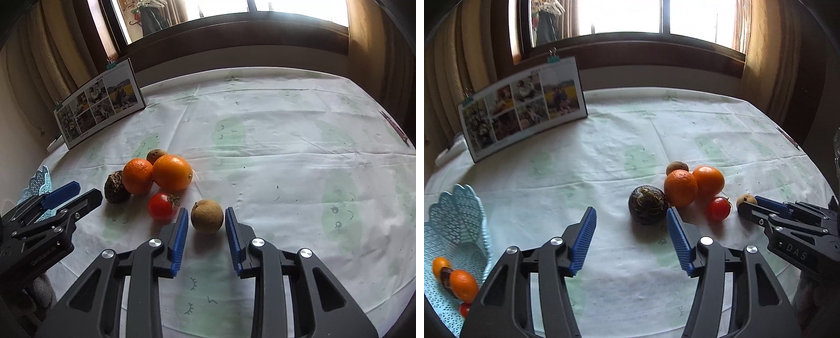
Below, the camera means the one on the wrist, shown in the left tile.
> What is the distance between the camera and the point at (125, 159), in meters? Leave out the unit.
0.23
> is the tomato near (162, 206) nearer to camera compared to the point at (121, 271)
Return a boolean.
false
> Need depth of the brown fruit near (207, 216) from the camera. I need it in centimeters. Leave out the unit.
12
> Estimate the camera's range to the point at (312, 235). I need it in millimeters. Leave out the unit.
102
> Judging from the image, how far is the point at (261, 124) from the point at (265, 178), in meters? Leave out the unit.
0.09
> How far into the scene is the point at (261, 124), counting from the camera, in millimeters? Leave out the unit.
206
